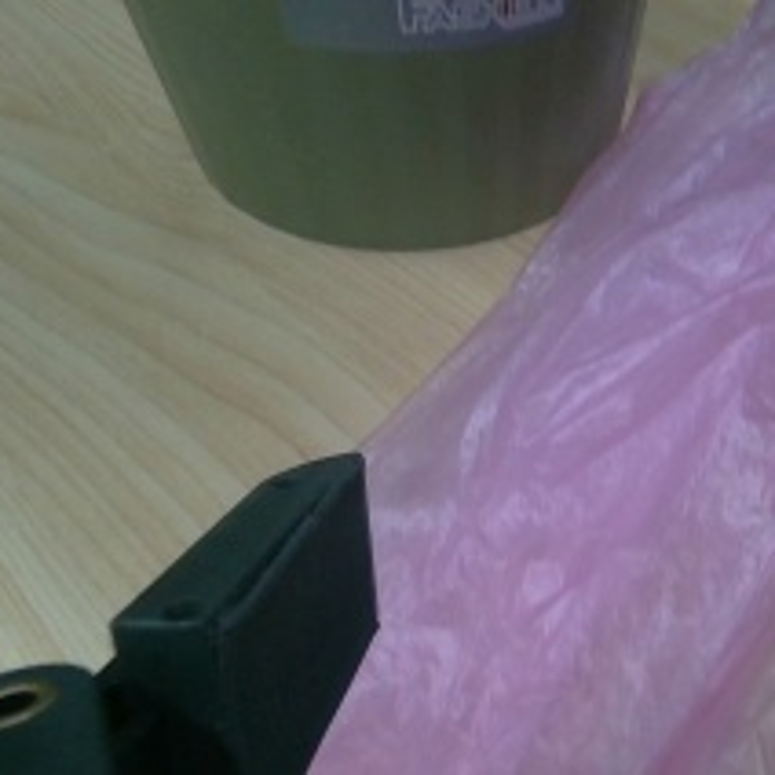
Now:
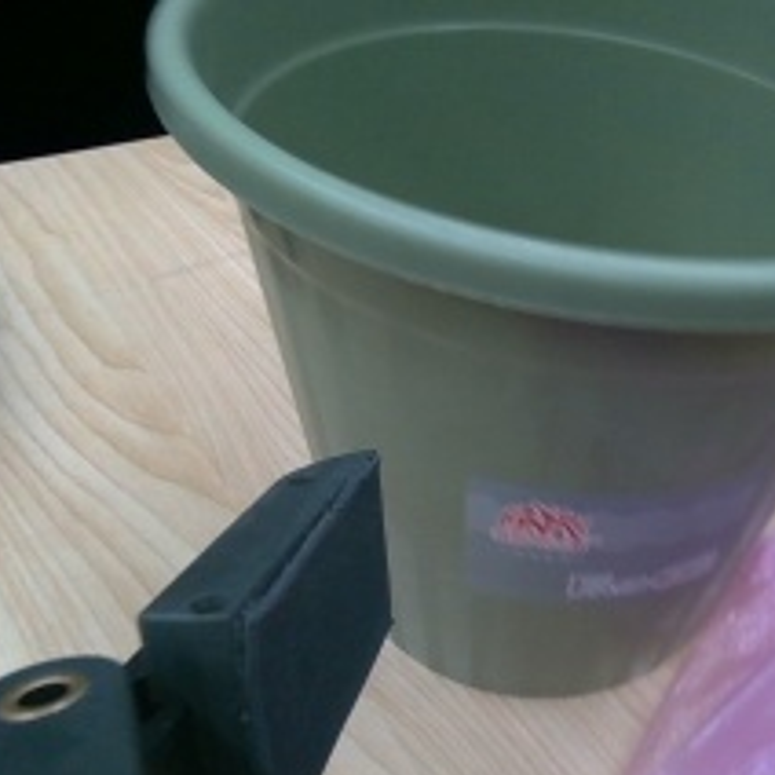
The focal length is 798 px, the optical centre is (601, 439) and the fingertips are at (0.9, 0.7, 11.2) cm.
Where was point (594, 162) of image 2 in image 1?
out of view
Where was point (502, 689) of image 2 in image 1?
[382, 246]
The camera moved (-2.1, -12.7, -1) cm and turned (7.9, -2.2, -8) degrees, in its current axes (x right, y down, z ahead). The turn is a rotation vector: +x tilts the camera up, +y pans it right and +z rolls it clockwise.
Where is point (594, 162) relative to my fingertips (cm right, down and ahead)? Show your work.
Same point in image 1: out of view, so can't triangulate
Estimated depth ≈ 29.9 cm
Right of the camera = (x - centre x) · depth / focal length = (594 - 601) · 29.9 / 798 = -0.3 cm
Down from the camera = (y - centre y) · depth / focal length = (162 - 439) · 29.9 / 798 = -10.4 cm
Offset = (right, down, depth) - fingertips = (-0.3, -10.4, 29.9) - (0.9, 0.7, 11.2) = (-1.2, -11.1, 18.7) cm
Would closing now pinch that exact spot? no
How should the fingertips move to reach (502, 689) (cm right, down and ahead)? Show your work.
Same point in image 1: (382, 246)
Lens distortion: small
With the camera's turn undone = (382, 246) rotated by (-7.9, 2.2, 8) degrees = (440, 335)
Shift in y = 335 - 689 = -354 px
Pixels from centre = 335 - 439 = -104 px
Depth = (focal length · move down - pixels from centre · move ahead) / shift = (798 · (-12.7) - (-104) · (-1)) / (-354) = (-10134.6 - 104) / (-354) = -10238.6 / (-354) = 28.9 cm
Right of the camera = (x - centre x) · depth / focal length = (502 - 601) · 28.9 / 798 = -3.6 cm
Down from the camera = (y - centre y) · depth / focal length = (689 - 439) · 28.9 / 798 = 9.1 cm
Offset = (right, down, depth) - fingertips = (-3.6, 9.1, 28.9) - (0.9, 0.7, 11.2) = (-4.5, 8.4, 17.7) cm
Would closing now pinch that exact spot? no
